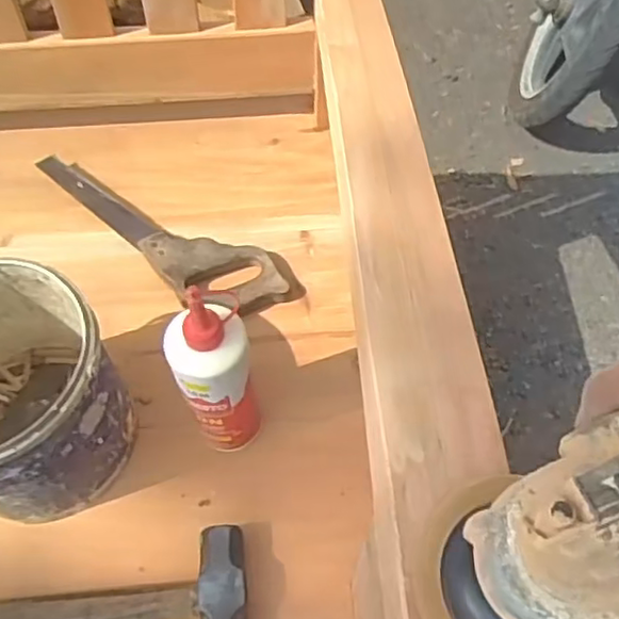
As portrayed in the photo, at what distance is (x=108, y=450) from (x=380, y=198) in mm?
349

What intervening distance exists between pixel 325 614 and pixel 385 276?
13.49 inches

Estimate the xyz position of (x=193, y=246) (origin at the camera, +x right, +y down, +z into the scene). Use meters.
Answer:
(-0.135, -0.073, 0.782)

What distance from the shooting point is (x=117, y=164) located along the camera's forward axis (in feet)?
2.875

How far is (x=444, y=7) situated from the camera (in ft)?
6.667

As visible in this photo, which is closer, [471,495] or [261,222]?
[471,495]

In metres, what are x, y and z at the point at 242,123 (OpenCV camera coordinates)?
(-0.092, -0.255, 0.922)

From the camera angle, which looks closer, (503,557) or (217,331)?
(503,557)

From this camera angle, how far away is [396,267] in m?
0.420

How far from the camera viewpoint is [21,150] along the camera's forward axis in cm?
88.1

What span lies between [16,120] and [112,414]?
1.754 feet

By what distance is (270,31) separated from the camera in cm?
80.1

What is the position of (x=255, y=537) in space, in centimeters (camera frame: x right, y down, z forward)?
(-5.1, 21.5, 64.1)

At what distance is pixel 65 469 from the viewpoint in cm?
57.3

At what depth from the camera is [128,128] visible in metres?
0.916

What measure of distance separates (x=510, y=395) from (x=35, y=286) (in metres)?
0.928

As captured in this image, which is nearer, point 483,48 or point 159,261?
point 159,261

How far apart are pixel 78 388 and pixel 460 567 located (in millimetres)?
326

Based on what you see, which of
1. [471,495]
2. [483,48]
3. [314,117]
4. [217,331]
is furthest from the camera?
[483,48]

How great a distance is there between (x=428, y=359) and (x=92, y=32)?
25.06 inches

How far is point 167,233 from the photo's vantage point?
0.786m

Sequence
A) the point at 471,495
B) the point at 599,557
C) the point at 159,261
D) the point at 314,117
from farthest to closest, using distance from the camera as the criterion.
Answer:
1. the point at 314,117
2. the point at 159,261
3. the point at 471,495
4. the point at 599,557

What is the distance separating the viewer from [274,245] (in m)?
0.811
